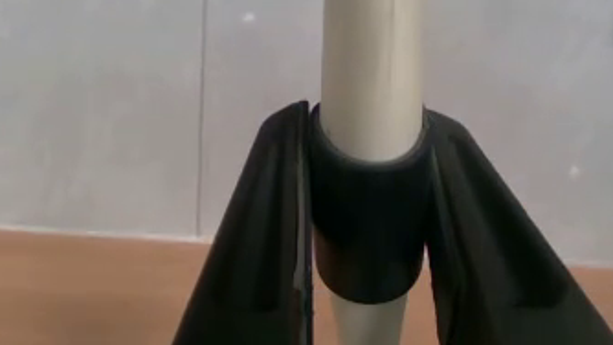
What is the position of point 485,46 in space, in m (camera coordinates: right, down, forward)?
(0.194, -0.137, 0.634)

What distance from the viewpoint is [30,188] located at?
0.707m

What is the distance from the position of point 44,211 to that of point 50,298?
0.530 ft

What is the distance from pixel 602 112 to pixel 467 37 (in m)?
0.198

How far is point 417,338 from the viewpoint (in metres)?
0.557

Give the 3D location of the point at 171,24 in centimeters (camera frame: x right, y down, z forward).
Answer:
(-13.7, -15.2, 60.6)

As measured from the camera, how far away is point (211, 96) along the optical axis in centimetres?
65.4

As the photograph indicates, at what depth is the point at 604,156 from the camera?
0.724 m

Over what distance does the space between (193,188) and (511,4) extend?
0.415 meters

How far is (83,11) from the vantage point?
0.593m

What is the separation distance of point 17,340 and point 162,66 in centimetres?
29.9

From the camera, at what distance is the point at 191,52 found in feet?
2.047

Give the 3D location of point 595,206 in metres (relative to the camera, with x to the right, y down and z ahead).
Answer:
(0.373, 0.043, 0.755)

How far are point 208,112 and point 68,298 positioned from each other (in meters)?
0.240

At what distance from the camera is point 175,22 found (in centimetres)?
60.5

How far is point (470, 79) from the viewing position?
65.7 centimetres

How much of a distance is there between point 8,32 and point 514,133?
1.857 feet

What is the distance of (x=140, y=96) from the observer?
64.9 centimetres
